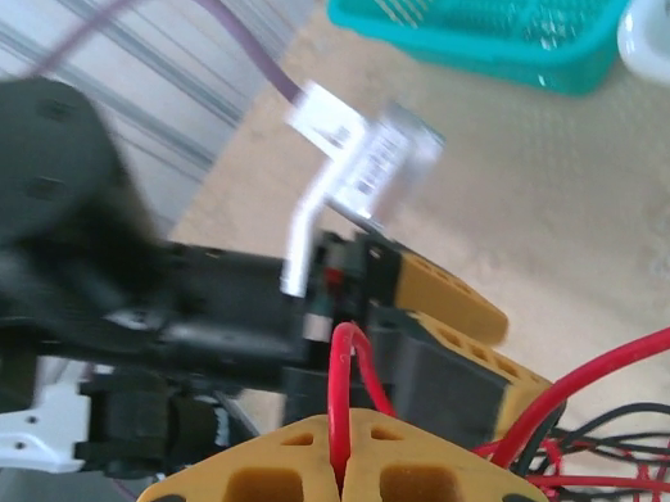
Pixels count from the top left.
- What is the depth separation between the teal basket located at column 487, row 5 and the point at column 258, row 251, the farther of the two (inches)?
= 3.1
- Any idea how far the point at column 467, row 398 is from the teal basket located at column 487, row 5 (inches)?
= 17.9
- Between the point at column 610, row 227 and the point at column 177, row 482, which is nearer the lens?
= point at column 177, row 482
